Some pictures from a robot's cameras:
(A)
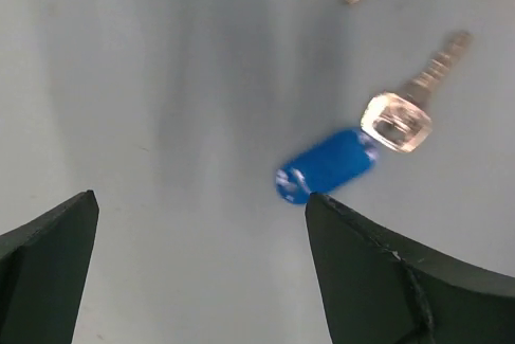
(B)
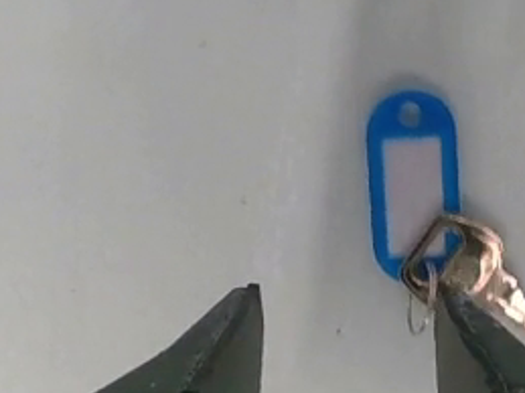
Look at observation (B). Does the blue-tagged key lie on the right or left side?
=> right
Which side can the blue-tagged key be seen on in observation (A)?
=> right
